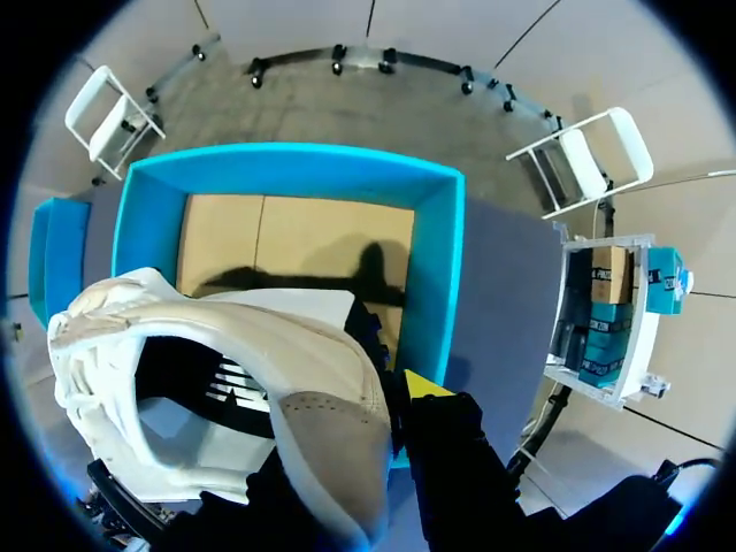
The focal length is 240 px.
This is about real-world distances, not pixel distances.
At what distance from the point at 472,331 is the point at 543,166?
159.9 cm

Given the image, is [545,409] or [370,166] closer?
[370,166]

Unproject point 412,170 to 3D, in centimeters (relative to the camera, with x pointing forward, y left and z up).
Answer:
(19.8, -2.5, 10.0)

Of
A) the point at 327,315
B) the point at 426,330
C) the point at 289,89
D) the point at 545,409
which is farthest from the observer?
the point at 545,409

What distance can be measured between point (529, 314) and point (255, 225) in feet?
1.528

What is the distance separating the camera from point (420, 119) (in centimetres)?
111.3

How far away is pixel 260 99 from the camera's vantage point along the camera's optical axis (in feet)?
3.126

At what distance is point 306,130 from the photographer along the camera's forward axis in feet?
3.339

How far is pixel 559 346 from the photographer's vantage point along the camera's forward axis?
1118mm

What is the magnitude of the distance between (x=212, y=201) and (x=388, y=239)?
270 millimetres

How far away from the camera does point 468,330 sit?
358 millimetres

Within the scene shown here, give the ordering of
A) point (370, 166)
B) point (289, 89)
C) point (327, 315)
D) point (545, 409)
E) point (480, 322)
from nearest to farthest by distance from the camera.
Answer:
point (327, 315), point (370, 166), point (480, 322), point (289, 89), point (545, 409)

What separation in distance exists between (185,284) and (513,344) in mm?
548

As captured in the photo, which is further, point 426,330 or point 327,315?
point 426,330

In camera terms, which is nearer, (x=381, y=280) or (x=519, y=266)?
(x=381, y=280)

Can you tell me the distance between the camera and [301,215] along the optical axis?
30.2cm

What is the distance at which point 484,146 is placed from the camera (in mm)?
1185

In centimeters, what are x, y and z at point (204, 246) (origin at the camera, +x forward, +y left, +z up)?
(27.9, 26.3, 5.3)

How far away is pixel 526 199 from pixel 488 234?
122.2 centimetres

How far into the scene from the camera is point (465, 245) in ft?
1.142

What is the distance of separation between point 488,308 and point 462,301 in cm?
4.9

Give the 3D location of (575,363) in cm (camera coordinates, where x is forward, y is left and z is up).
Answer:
(97.5, -105.6, -44.9)

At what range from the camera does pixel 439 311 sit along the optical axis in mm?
216
